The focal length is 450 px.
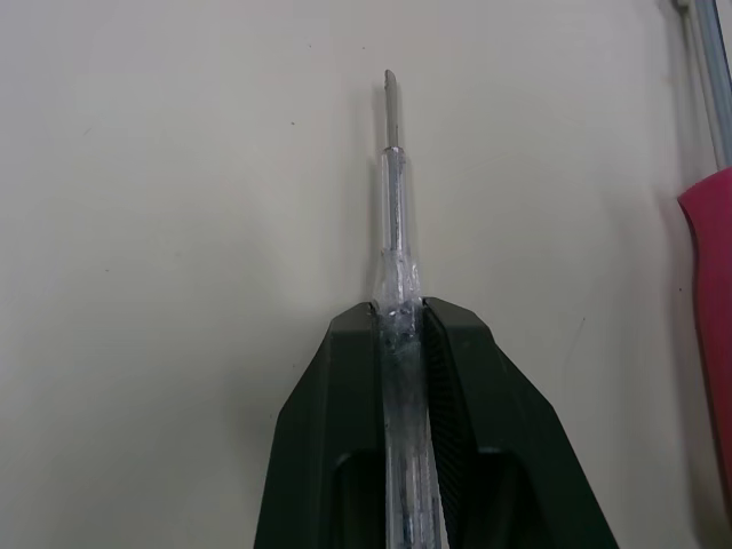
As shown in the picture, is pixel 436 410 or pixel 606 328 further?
pixel 606 328

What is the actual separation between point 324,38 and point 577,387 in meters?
0.11

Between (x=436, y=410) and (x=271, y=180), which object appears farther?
(x=271, y=180)

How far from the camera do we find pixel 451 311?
0.09 meters

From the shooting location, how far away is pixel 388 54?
124 mm

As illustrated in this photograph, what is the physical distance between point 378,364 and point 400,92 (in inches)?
3.13

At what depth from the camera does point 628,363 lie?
107mm

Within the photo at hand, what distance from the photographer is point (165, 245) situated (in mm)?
110

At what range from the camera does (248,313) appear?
4.15 inches

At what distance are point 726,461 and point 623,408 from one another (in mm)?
23

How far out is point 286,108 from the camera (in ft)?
0.40

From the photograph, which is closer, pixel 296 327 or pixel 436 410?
pixel 436 410

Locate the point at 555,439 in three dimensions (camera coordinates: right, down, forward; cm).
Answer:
(2.6, 2.3, 6.1)

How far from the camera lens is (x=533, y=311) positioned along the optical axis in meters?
0.11

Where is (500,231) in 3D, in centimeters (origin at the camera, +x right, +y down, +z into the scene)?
(3.4, -1.0, 11.2)

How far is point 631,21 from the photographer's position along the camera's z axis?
13.0 centimetres

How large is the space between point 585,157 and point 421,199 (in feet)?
0.15
